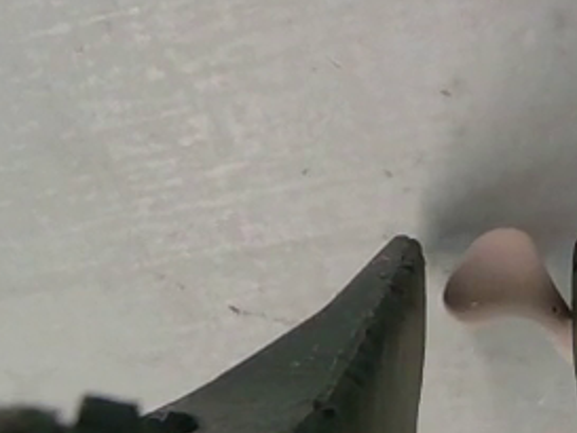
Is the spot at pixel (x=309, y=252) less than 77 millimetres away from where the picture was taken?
no
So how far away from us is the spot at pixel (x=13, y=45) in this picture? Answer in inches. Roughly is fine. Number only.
6
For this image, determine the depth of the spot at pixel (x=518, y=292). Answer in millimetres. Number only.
144
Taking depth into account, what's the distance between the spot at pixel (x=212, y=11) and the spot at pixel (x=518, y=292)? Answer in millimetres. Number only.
65
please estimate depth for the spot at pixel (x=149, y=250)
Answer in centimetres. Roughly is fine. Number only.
17
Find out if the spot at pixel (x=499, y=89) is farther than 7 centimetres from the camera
yes
